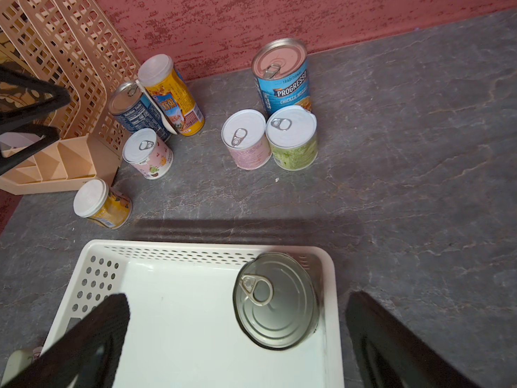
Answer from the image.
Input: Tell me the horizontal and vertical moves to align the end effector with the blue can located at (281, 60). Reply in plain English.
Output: Shift 7.0 centimetres to the right and 7.0 centimetres up.
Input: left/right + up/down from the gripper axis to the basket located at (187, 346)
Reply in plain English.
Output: 6.3 centimetres to the left and 24.4 centimetres down, then it's aligned.
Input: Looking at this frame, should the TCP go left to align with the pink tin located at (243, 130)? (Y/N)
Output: N
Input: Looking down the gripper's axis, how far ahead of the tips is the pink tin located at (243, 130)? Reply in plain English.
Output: 30.9 centimetres from the fingertips.
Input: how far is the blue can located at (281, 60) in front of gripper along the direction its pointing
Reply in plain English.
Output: Roughly 33.5 centimetres ahead of the tips.
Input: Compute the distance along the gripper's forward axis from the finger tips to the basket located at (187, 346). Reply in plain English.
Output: Roughly 12.2 centimetres.
